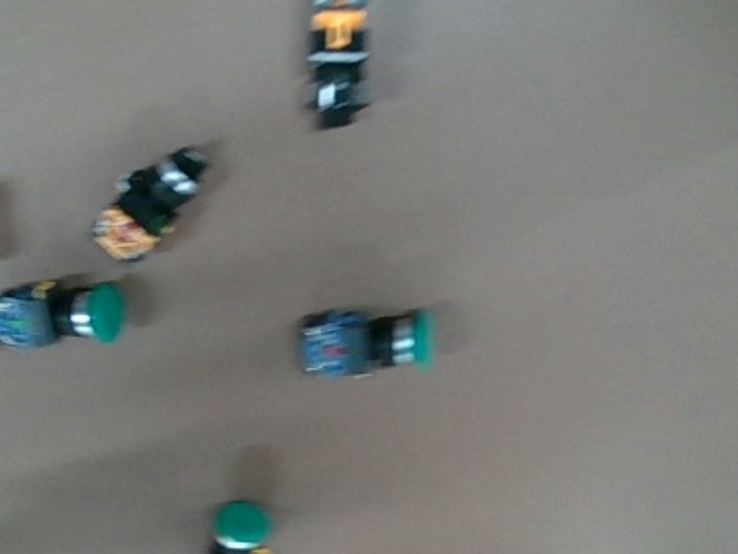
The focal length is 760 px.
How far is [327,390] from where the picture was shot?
0.508 meters

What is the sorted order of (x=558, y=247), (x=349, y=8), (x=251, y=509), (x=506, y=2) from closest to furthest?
(x=349, y=8), (x=506, y=2), (x=558, y=247), (x=251, y=509)

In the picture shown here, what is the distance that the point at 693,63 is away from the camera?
439 millimetres

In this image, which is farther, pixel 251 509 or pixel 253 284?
pixel 251 509

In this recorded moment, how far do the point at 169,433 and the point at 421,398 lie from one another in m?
0.179

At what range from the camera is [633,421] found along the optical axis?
0.515 m

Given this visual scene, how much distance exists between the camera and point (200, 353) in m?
0.499

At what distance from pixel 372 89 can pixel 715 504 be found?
0.372 metres

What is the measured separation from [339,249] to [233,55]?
0.129 meters

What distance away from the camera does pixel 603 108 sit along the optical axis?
0.447m

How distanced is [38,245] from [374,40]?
0.804 ft

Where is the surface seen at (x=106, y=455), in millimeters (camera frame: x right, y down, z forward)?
(-189, 128, 526)

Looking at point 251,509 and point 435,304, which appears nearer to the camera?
point 435,304

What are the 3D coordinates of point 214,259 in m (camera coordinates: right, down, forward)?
(-0.098, -0.011, 0.477)

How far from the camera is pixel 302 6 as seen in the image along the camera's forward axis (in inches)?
16.87

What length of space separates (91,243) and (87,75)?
103 mm

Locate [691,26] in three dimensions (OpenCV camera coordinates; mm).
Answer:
(174, -135, 433)

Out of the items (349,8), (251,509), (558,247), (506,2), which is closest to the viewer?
(349,8)

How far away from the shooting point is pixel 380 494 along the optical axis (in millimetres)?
536

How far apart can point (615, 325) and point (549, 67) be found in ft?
0.546

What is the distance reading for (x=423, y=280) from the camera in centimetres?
48.1

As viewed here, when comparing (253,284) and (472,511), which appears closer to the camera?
(253,284)

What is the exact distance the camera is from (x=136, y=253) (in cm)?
45.0
